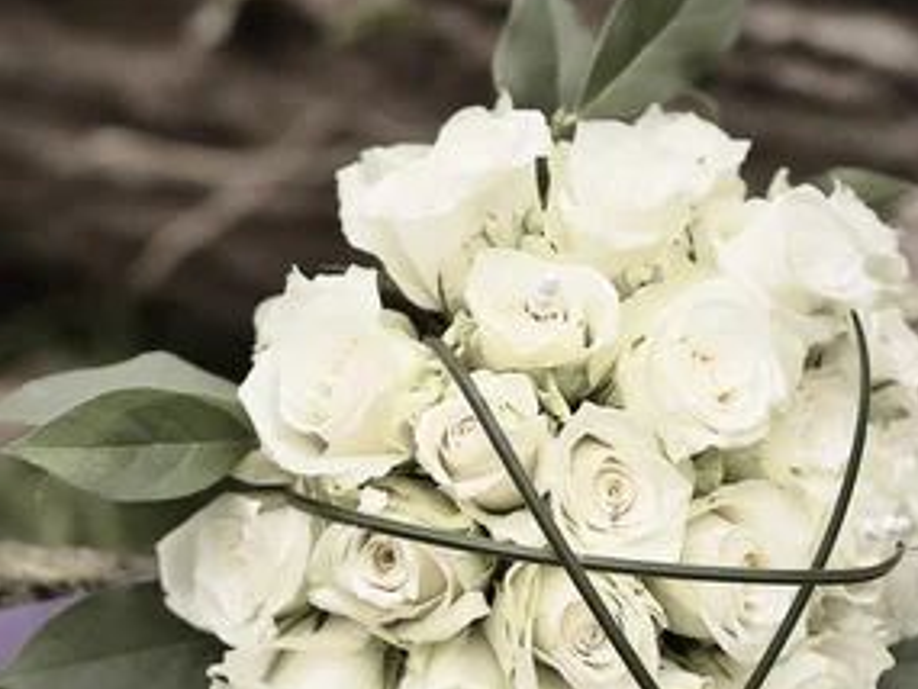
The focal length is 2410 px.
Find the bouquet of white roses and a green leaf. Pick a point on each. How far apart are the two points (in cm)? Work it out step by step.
Bouquet of white roses: at (539, 510), depth ≈ 62.5 cm
Green leaf: at (140, 445), depth ≈ 66.4 cm
Offset across the image ≈ 11.1 cm
Depth offset = 66.4 − 62.5 = 3.9 cm
Distance = √(offset across the image² + depth offset²) = √(11.1² + 3.9²) = 11.8 cm
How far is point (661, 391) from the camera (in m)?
0.65
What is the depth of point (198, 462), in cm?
67.0
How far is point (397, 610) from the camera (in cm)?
64.5
